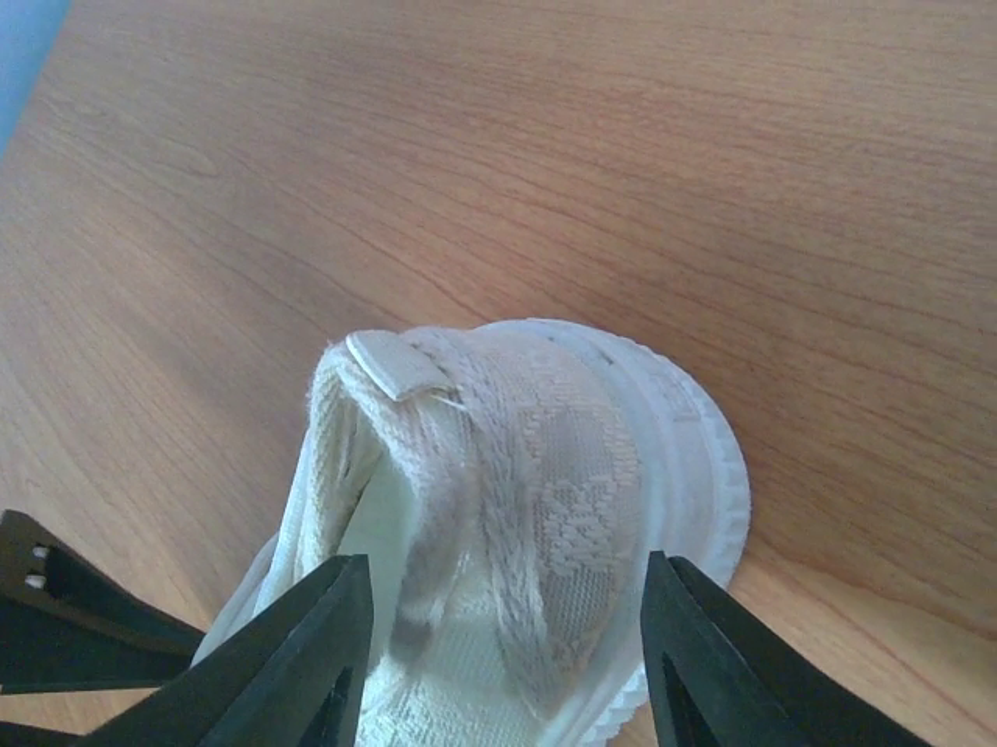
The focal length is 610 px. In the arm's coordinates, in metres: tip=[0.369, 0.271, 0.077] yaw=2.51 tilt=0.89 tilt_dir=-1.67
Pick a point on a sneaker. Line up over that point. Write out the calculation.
Sneaker: at (507, 466)
Going straight down, the gripper lands at: (535, 585)
Gap right in the image ≈ -0.003 m
Gap up in the image ≈ 0.020 m
Image right, in the arm's axes = (cos(yaw), sin(yaw)) = (cos(2.51), sin(2.51)) = (-0.807, 0.590)
Image up, in the arm's axes = (-sin(yaw), cos(yaw)) = (-0.590, -0.807)
Move = gap right × image right + gap up × image up = -0.003 × (-0.807, 0.590) + 0.020 × (-0.590, -0.807) = (-0.009, -0.018) m
Goal = tip + move = (0.369, 0.271) + (-0.009, -0.018) = (0.360, 0.253) m
Length of the move = √((-0.009)² + (-0.018)²) = 0.02012 m
Lined up to begin with (within 0.02 m)? 0.02012 ≥ 0.02, so no
